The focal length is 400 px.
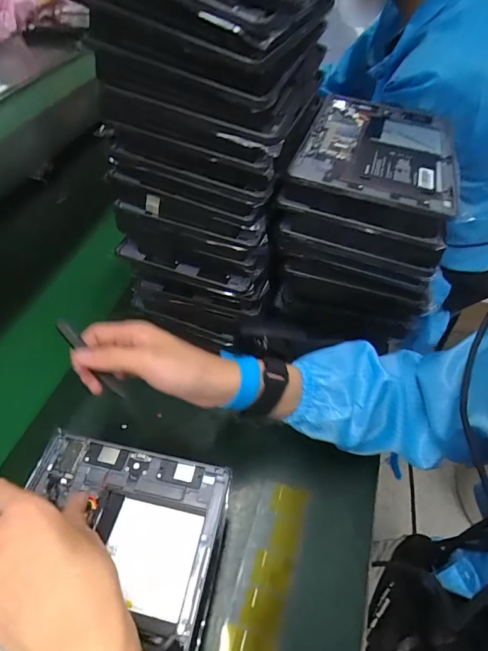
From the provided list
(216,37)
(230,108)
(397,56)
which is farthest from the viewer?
(397,56)

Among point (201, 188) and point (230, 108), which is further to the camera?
point (201, 188)

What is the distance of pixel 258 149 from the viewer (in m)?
0.347

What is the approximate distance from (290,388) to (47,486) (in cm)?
23.1

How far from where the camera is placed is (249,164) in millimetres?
358

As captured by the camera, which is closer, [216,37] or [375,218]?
[216,37]

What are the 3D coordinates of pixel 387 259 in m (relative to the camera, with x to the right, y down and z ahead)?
(0.146, -0.067, 0.405)

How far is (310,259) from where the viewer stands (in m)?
0.438

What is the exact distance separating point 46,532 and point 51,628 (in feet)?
0.170

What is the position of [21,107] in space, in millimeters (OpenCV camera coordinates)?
(-628, -614, 1117)

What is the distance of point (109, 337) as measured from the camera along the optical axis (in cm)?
35.0

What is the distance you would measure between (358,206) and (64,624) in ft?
1.275

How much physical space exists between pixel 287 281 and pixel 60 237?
532mm

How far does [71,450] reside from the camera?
36.7 cm

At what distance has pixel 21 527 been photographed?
0.812 ft

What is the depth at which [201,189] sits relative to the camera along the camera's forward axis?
15.20 inches

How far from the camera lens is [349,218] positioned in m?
0.395

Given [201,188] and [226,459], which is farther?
[226,459]

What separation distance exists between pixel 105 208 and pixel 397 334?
1.916 feet

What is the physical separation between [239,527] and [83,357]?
0.755ft

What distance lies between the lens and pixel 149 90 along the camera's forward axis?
0.342 metres

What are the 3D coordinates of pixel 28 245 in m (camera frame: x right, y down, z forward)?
(-0.424, -0.157, 0.782)

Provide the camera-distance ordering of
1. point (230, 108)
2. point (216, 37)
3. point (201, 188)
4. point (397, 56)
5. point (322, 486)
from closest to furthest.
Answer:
point (216, 37)
point (230, 108)
point (201, 188)
point (322, 486)
point (397, 56)
